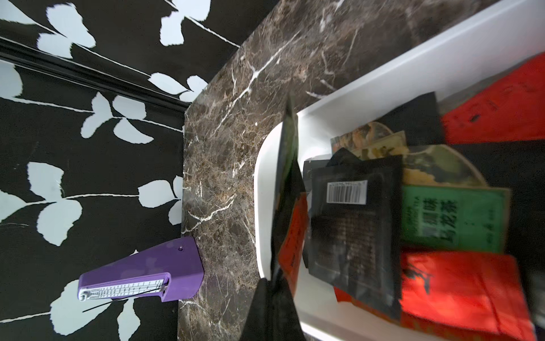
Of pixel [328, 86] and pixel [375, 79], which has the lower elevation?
It's pixel [328, 86].
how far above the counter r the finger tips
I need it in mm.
The tips are 123 mm up.
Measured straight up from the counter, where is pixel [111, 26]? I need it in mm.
Its height is 189 mm.
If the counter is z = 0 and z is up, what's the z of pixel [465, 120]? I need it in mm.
Its height is 27 mm.
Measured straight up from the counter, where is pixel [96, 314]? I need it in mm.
Its height is 162 mm.
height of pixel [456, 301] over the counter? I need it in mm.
Its height is 50 mm.
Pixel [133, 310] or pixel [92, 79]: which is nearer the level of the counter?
It's pixel [133, 310].
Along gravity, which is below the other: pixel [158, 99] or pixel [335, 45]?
Pixel [335, 45] is lower.
